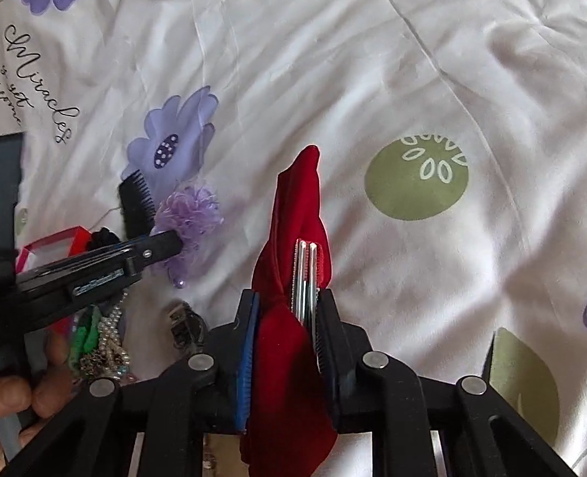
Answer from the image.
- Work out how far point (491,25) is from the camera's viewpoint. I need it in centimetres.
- 22.7cm
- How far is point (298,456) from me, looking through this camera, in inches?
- 3.3in
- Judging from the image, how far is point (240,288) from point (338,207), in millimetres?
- 87mm
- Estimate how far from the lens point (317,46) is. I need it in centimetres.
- 30.2cm
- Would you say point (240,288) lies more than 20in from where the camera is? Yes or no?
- No
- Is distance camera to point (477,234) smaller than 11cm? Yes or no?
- No
